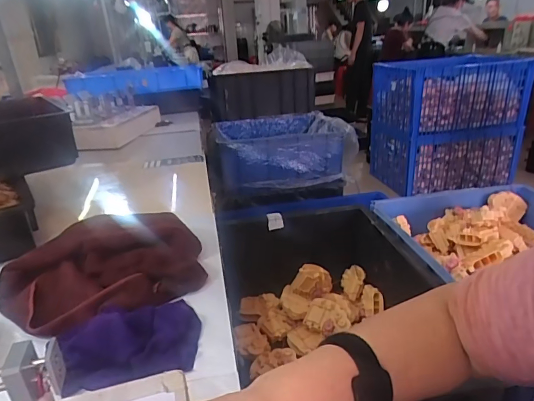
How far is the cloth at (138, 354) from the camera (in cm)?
44.0
